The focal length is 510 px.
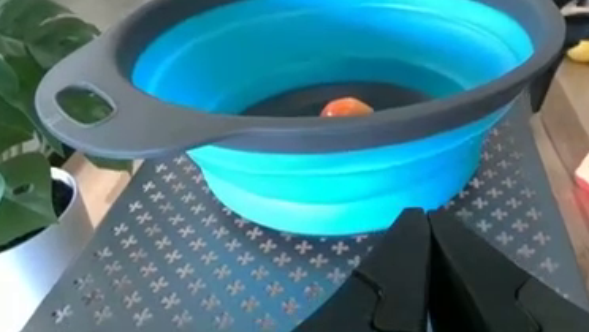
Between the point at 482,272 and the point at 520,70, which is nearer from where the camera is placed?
the point at 482,272

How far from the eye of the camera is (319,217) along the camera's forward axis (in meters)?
0.218

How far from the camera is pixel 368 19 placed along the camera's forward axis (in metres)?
0.313

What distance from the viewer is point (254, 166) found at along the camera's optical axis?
0.187 m

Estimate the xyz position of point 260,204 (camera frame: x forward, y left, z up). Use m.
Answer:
(0.221, 0.013, -0.016)

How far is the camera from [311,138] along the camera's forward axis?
0.164 metres

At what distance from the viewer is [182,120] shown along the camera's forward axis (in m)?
0.173

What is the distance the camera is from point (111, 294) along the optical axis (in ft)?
0.776

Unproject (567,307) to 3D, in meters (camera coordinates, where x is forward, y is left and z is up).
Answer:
(0.062, -0.035, -0.018)

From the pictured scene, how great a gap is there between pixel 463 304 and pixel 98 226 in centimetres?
23.6

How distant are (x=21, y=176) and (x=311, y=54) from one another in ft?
0.565

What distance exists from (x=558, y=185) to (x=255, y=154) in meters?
0.394

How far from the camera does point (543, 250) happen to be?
0.208 metres

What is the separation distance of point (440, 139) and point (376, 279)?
4.62 inches

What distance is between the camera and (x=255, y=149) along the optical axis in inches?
6.88

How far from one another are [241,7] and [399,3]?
9.4 centimetres

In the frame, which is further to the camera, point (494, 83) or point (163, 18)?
point (163, 18)

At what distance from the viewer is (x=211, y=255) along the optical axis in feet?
0.805

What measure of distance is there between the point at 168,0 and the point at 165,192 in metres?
0.102

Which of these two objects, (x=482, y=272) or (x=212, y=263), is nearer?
(x=482, y=272)

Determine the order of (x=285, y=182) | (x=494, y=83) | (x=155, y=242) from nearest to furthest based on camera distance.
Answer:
(x=494, y=83), (x=285, y=182), (x=155, y=242)

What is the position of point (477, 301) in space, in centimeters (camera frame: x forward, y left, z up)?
(6.6, -2.4, -1.8)

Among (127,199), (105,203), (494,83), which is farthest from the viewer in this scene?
(105,203)
